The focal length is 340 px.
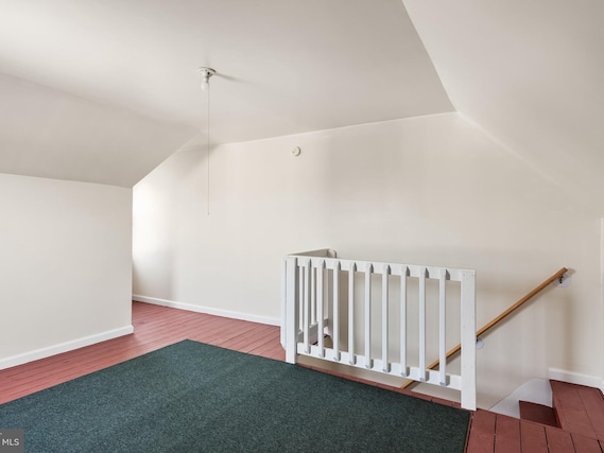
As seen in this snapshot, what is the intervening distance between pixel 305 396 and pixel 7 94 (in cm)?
310

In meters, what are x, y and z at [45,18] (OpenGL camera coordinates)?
(-1.32, 1.07, -1.69)

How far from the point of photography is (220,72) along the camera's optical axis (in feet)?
7.84

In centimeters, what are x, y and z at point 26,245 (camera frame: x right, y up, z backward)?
(-259, -18, -307)

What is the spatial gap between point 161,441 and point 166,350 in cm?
151

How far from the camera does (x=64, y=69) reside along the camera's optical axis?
2.25 meters

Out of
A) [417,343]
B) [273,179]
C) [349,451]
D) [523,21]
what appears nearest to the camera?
[523,21]

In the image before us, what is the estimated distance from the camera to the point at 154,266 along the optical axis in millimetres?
5237

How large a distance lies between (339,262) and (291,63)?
1.55 m

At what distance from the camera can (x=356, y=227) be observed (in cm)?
373

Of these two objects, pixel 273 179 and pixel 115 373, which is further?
pixel 273 179

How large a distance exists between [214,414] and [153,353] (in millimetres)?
1365

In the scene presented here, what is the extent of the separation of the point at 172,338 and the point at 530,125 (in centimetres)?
369

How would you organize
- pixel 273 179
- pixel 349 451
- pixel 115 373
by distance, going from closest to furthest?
pixel 349 451 → pixel 115 373 → pixel 273 179

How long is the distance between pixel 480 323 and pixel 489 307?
0.17 m

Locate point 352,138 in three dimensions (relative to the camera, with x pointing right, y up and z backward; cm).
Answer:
(56, 97, -375)

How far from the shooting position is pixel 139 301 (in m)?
5.42

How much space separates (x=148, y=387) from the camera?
253 cm

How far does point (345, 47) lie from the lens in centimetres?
206

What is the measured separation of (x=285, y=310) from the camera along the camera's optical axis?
119 inches

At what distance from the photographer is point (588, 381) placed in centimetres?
280

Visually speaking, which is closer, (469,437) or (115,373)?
(469,437)

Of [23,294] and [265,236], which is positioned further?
[265,236]
